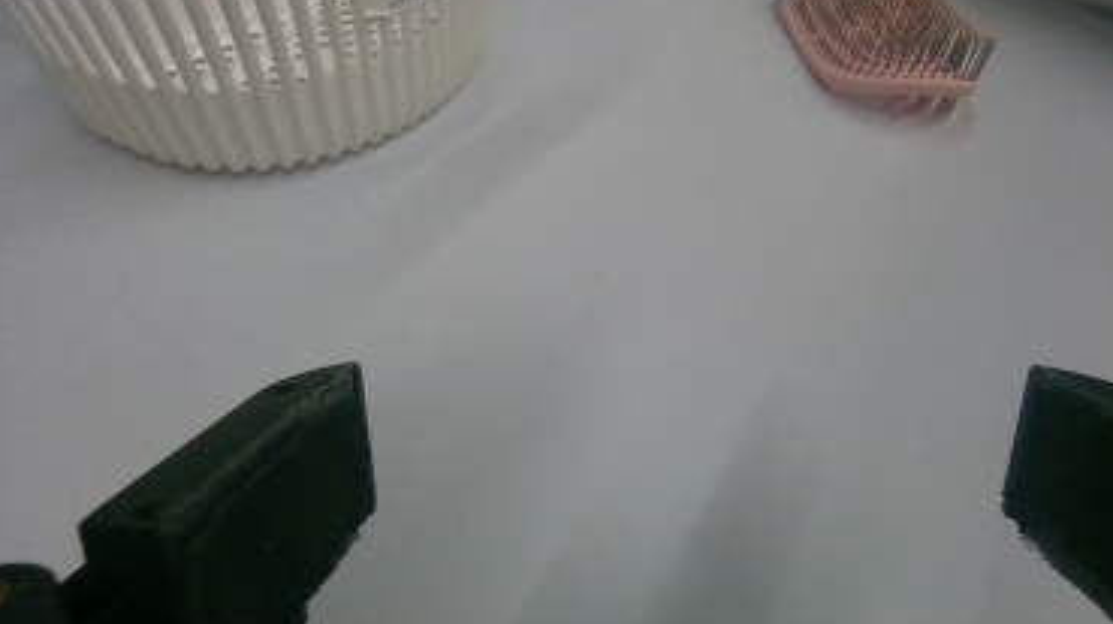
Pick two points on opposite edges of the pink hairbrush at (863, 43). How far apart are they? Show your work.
True size ≈ 9.5 cm
Edge pixels: (794, 43), (993, 43)
Size in pixels = 993 − 794 = 199 px
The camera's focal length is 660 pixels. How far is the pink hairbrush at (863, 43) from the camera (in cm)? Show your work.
Distance = focal length × true size ÷ size in pixels = 660 × 9.5 ÷ 199 = 31.5 cm
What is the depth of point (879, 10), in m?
0.32
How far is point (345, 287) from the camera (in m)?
0.19
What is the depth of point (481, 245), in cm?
20.3
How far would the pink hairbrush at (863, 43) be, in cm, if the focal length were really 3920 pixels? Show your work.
Distance = focal length × true size ÷ size in pixels = 3920 × 9.5 ÷ 199 = 187.1 cm
